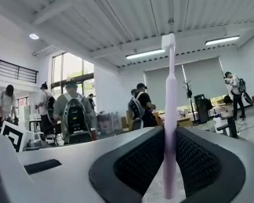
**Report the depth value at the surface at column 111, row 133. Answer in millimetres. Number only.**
4836

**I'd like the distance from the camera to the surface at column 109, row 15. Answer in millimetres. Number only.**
2001

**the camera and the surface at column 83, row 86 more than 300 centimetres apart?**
Yes.

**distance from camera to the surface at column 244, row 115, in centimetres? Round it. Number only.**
261

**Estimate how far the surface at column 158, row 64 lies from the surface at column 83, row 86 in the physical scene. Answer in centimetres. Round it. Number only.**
396

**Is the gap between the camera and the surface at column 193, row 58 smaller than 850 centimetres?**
Yes.

